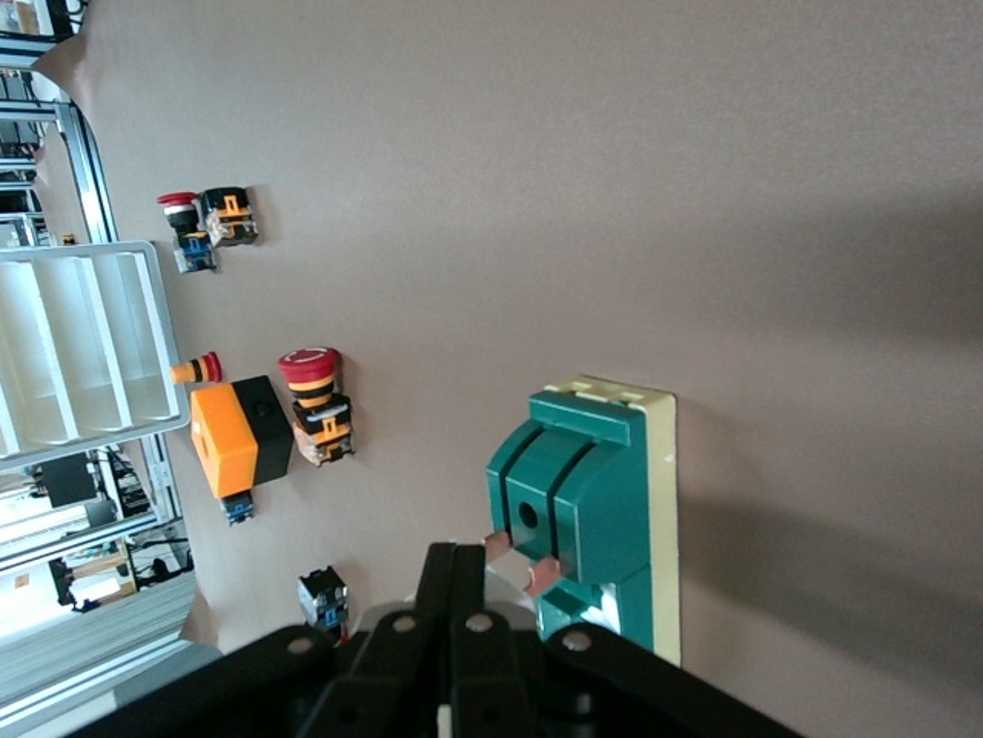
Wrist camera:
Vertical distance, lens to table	15.4 centimeters.
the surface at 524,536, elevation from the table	4.8 centimeters.
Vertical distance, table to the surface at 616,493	3.0 centimeters.
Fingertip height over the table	7.9 centimeters.
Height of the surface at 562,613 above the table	3.8 centimeters.
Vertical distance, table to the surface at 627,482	2.5 centimeters.
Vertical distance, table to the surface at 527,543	4.7 centimeters.
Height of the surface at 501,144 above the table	0.0 centimeters.
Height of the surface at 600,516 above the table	3.7 centimeters.
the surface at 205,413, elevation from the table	5.9 centimeters.
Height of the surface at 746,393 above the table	0.0 centimeters.
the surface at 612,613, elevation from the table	3.2 centimeters.
